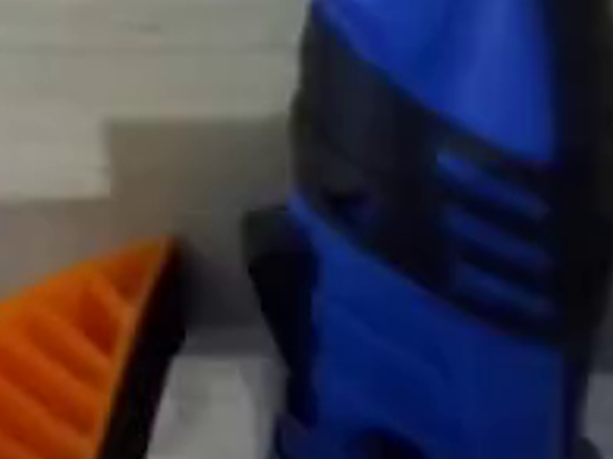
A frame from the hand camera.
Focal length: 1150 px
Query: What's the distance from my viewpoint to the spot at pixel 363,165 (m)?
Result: Roughly 0.156 meters.
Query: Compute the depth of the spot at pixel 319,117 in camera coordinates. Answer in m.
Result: Roughly 0.159 meters.
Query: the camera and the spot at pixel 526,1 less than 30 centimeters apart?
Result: Yep.
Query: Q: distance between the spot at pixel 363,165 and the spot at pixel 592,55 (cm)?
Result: Roughly 3.5 centimeters.
